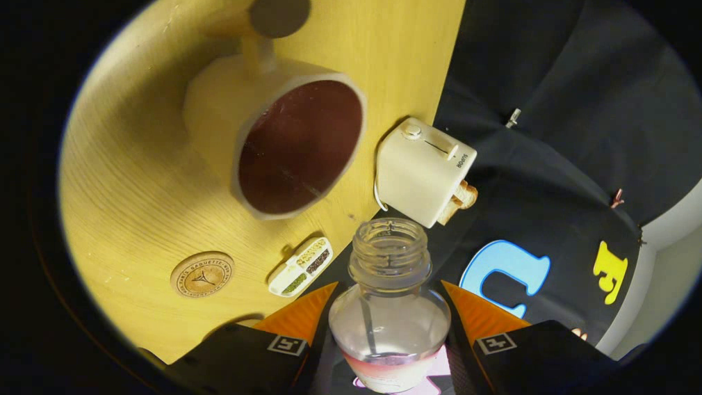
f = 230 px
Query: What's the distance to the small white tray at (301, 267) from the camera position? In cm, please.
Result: roughly 39.2 cm
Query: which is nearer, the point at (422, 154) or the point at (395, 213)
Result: the point at (422, 154)
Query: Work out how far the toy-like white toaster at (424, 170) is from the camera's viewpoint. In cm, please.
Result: roughly 36.0 cm
